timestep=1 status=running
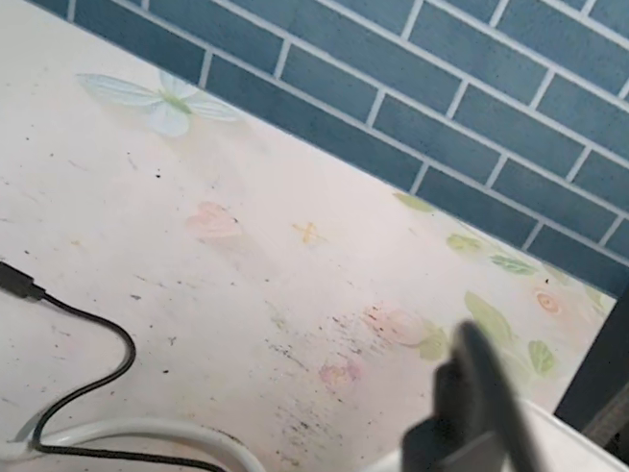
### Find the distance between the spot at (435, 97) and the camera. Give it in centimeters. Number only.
58.2

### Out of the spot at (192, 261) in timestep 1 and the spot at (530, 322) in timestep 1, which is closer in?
spot at (192, 261) in timestep 1

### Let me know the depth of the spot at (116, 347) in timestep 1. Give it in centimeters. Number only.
33.0

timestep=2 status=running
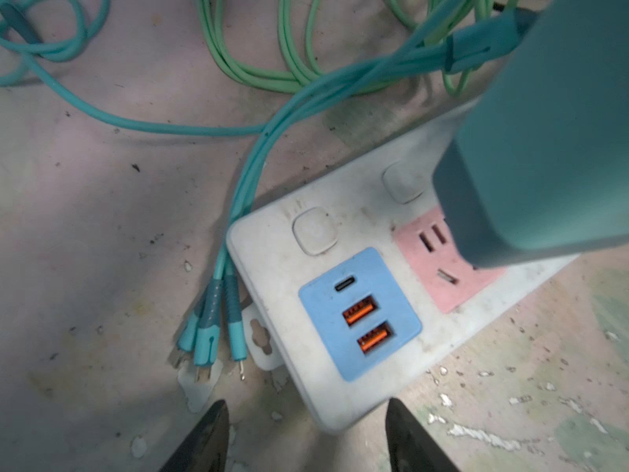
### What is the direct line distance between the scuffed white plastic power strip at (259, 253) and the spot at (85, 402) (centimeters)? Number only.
9.3

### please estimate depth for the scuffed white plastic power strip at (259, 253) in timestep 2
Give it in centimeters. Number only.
9.4

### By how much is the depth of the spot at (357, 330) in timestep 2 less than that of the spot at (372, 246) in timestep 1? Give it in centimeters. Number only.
38.6

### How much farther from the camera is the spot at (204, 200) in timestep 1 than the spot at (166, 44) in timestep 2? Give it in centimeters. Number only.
29.1

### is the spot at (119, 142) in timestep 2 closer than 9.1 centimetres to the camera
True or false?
false

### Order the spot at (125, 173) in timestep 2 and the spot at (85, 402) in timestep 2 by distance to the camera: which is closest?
spot at (85, 402) in timestep 2

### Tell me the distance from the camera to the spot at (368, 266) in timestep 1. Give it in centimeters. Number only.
45.4

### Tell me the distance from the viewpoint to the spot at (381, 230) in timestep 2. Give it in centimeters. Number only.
10.1

